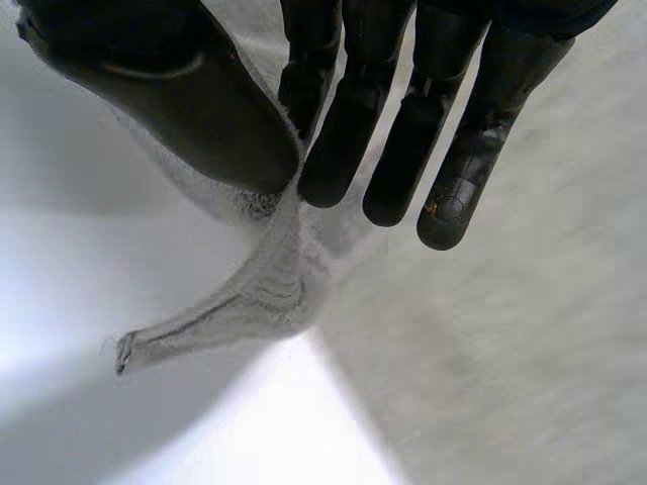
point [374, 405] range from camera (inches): 22
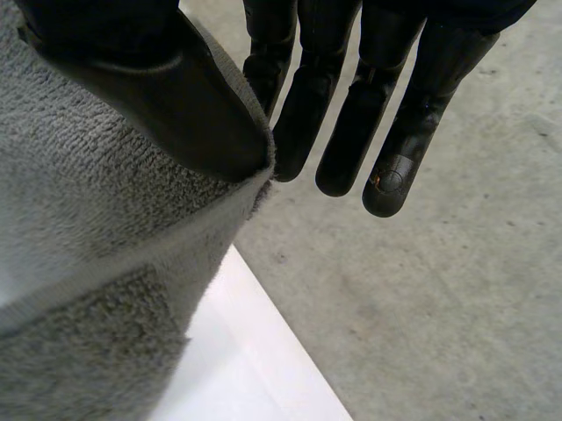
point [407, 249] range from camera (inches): 25
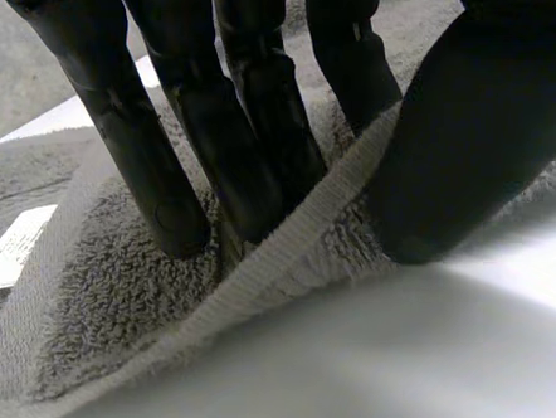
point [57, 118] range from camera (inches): 22
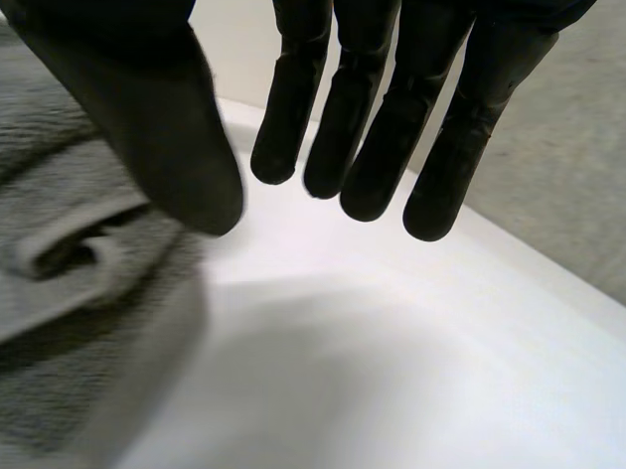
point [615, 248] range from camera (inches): 21
